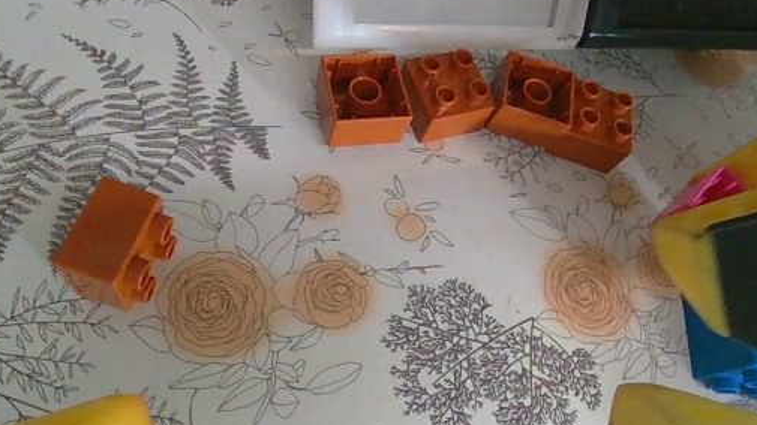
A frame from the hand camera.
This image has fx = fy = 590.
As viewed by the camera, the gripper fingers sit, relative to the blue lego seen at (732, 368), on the left.
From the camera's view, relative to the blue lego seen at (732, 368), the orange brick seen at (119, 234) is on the left.
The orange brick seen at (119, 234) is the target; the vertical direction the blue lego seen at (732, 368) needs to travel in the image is up.
